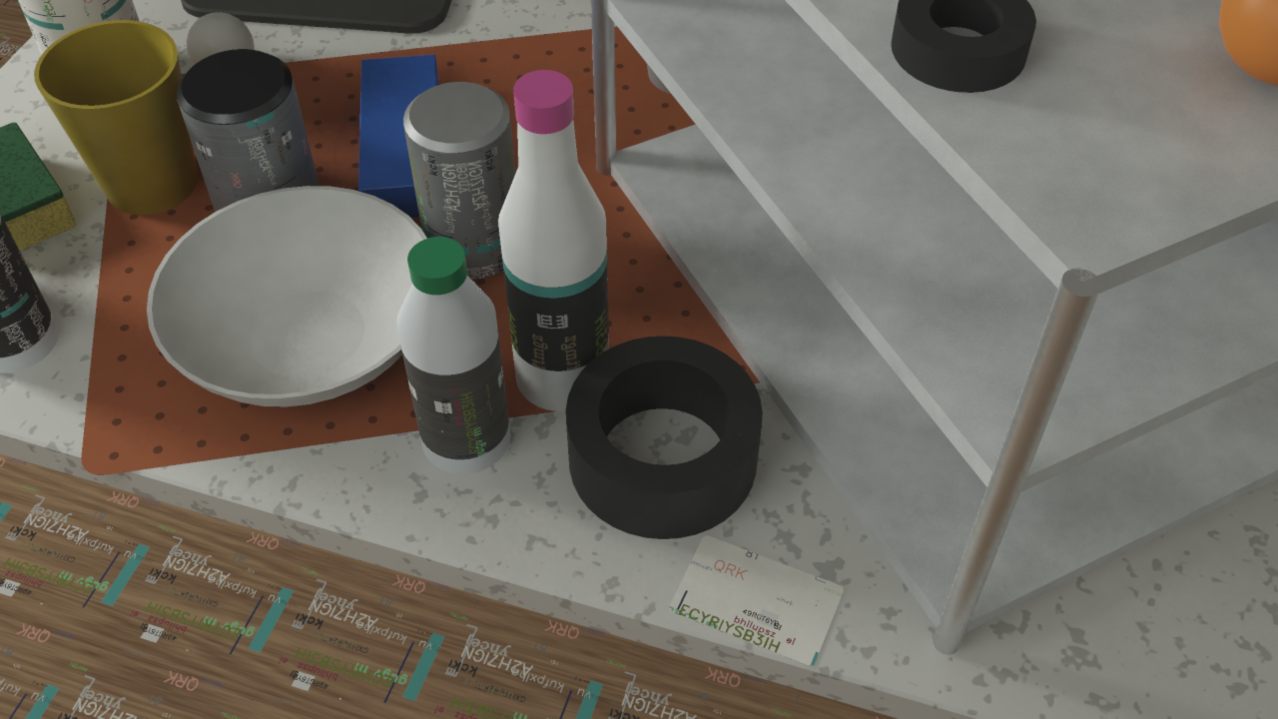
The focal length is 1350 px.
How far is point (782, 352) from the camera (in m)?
0.859
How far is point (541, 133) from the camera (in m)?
0.689
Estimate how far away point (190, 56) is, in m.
1.023
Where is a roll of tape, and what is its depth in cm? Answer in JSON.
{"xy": [666, 386], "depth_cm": 82.9}
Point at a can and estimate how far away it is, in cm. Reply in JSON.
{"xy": [462, 168], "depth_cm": 83.2}
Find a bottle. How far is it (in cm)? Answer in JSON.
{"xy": [452, 360], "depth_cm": 73.3}
